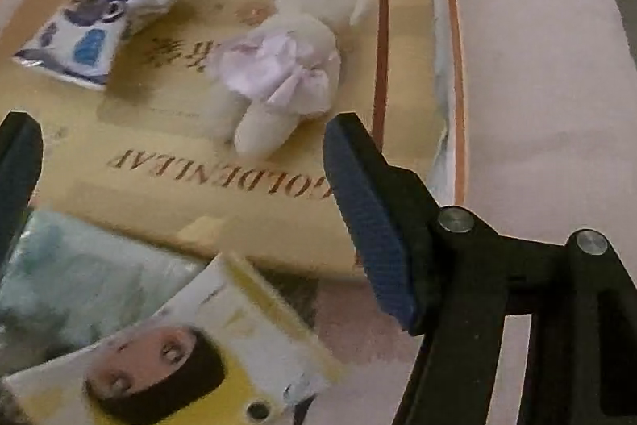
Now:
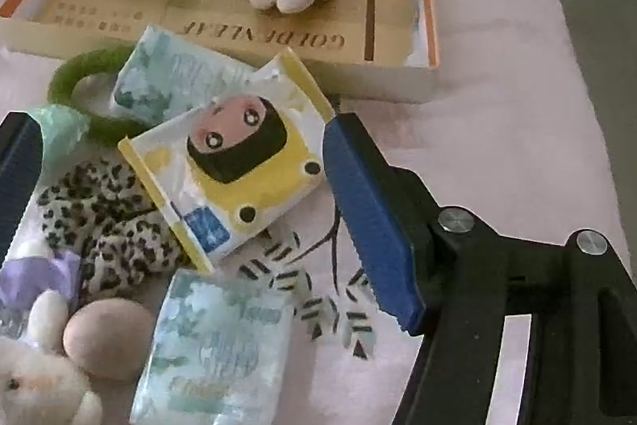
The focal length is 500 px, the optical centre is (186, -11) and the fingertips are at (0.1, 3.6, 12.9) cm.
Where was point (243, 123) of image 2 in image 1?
[161, 362]
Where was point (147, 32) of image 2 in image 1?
[35, 217]
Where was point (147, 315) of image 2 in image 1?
out of view
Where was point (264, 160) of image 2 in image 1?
[191, 402]
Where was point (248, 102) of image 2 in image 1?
[166, 338]
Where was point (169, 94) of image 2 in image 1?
[65, 310]
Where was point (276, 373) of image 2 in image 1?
out of view
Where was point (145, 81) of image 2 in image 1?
[31, 293]
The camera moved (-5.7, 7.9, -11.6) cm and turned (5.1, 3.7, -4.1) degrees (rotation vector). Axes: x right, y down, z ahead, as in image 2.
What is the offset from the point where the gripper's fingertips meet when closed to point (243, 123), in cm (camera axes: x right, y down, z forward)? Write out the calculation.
Same point in image 1: (161, 362)
Lens distortion: too large to triangulate
Depth by eye ≈ 24.8 cm
Right of the camera ≈ 2.9 cm
Down from the camera ≈ 6.9 cm
Offset = (right, down, depth) - fingertips = (2.9, 6.9, 24.8) - (0.1, 3.6, 12.9) = (2.8, 3.3, 11.9) cm
Is that point where the fingertips would close? no
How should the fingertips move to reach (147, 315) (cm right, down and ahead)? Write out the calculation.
Same point in image 1: out of view, so can't triangulate
Depth by eye ≈ 17.9 cm
Right of the camera ≈ -1.7 cm
Down from the camera ≈ 13.9 cm
Offset = (right, down, depth) - fingertips = (-1.7, 13.9, 17.9) - (0.1, 3.6, 12.9) = (-1.8, 10.3, 5.0) cm
Is that point where the fingertips would close? no
